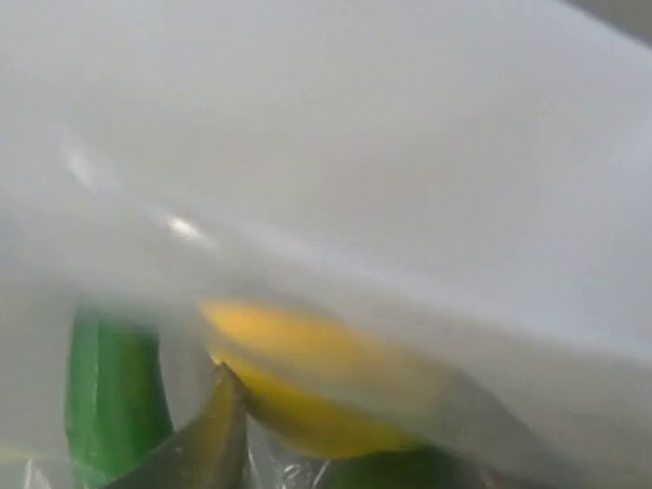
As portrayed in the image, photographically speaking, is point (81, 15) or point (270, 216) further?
point (81, 15)

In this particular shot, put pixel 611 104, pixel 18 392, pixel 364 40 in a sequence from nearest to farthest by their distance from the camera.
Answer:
1. pixel 611 104
2. pixel 364 40
3. pixel 18 392

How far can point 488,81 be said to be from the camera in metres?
0.186

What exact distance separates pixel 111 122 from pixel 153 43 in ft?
0.096

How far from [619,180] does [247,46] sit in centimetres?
11.9

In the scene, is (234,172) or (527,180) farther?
(234,172)

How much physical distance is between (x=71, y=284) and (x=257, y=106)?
0.086 meters

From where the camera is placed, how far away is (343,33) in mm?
198

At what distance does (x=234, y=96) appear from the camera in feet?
0.683

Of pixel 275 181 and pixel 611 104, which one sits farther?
pixel 275 181

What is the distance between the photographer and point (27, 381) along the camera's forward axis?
0.736 ft

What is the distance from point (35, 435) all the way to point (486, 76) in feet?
0.614

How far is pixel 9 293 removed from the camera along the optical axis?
0.749 feet

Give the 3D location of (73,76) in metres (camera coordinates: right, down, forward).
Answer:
(-0.084, -0.056, 0.226)

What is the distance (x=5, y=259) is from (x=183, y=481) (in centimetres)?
17.3

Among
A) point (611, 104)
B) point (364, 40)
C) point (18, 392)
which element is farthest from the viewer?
point (18, 392)

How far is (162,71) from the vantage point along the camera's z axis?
21.6 centimetres

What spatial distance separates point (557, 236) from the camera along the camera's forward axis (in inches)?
7.05

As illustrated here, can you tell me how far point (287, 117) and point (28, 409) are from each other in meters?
0.132

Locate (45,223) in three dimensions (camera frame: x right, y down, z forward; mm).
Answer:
(-94, -7, 225)

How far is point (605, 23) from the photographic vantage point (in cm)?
17.3

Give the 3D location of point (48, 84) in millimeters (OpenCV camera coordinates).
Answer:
(-93, -53, 228)

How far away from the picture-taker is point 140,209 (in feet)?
0.704
